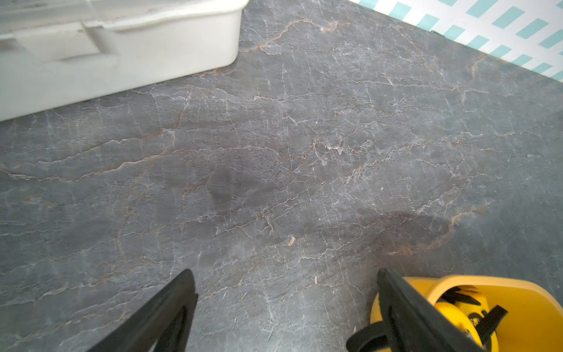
Along the gripper's pointing direction, the white case at column 81, row 50 lies ahead of the fingertips by 8.0 cm.
To reach the white case at column 81, row 50, the hand has to go left.
